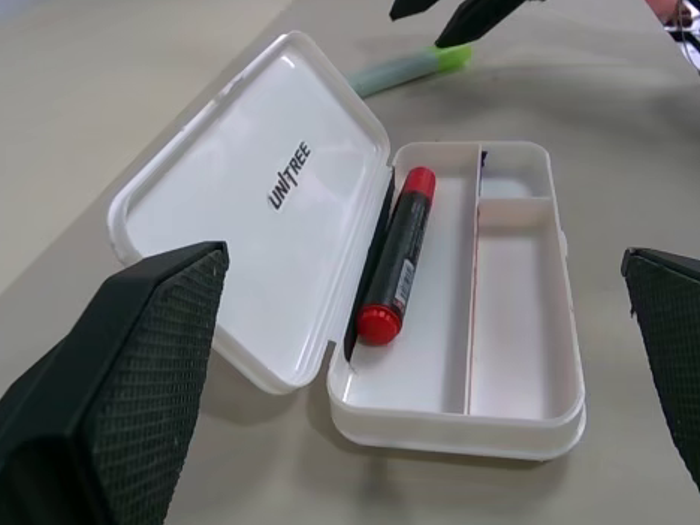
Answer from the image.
(1) Give the depth of point (513, 75) relative to the camera. Use centimeters. Roughly is fine. Return JSON.
Solution: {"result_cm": 46}
(2) Is it point (409, 519) or point (540, 198) that's farther from the camera? Return JSON.
Solution: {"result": "point (540, 198)"}
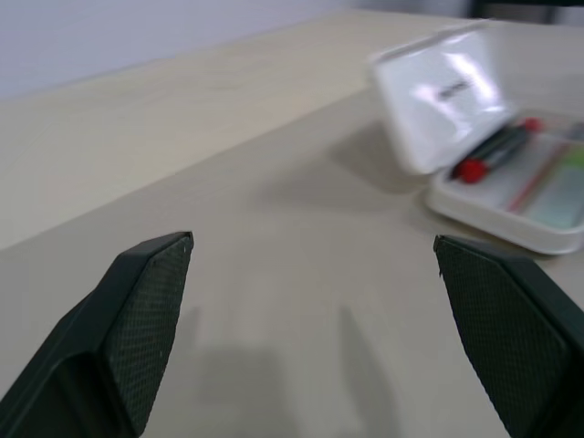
(3) Give the depth of point (391, 109) relative to the camera. Use centimeters. Roughly is fine. Return JSON.
Solution: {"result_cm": 25}
(4) Is it point (375, 83) or point (538, 350) that's farther from the camera? Return JSON.
Solution: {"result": "point (375, 83)"}
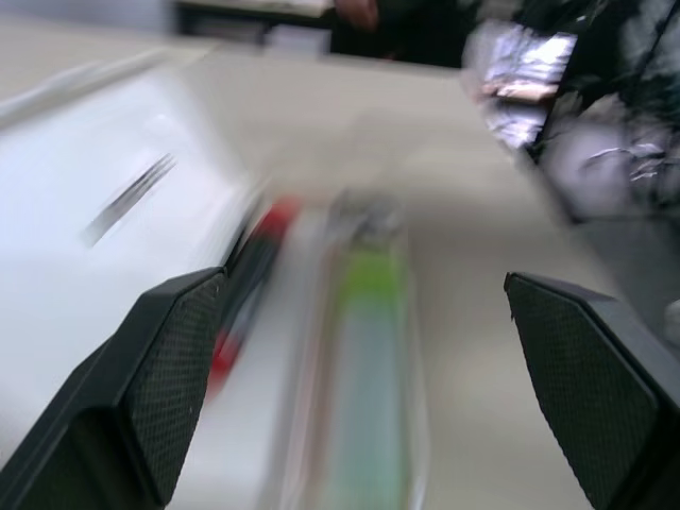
(5) Give the depth of point (177, 444) relative to the camera. Use centimeters. Roughly is fine. Return JSON.
Solution: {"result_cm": 7}
(6) Is it point (521, 290) or point (349, 319) that's farther from the camera? Return JSON.
Solution: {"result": "point (349, 319)"}
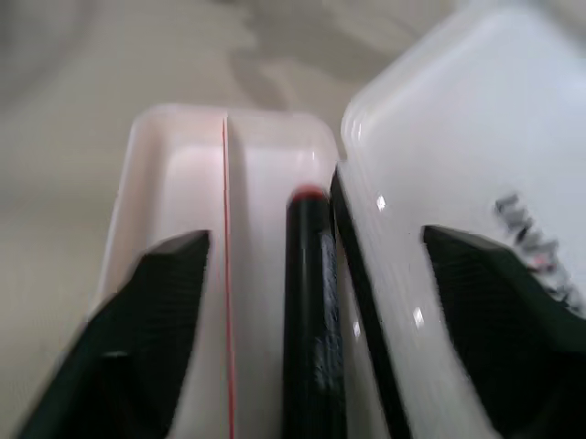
(7) Give the depth of point (336, 40) relative to the camera. Use centimeters. Roughly is fine. Return JSON.
Solution: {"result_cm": 27}
(8) Is it point (265, 170) or point (260, 104) that's farther from the camera? Return JSON.
Solution: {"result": "point (260, 104)"}
